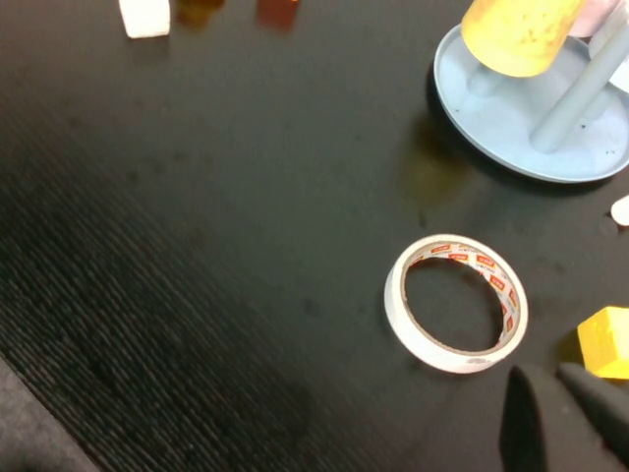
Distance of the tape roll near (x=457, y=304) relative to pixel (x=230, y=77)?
approximately 23.4 centimetres
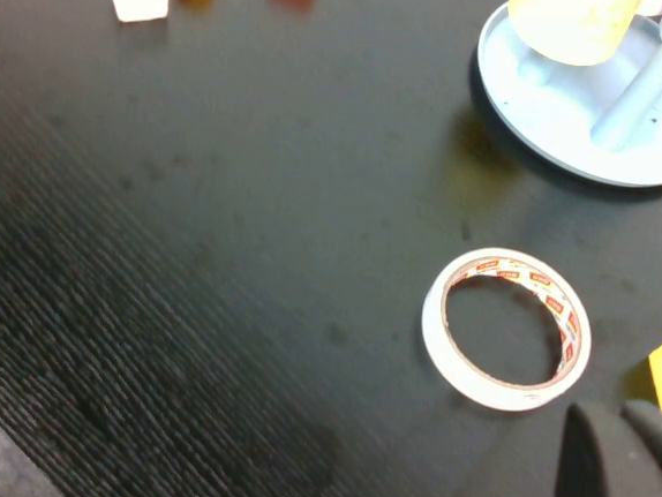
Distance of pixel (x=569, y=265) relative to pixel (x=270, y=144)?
approximately 19.4 centimetres
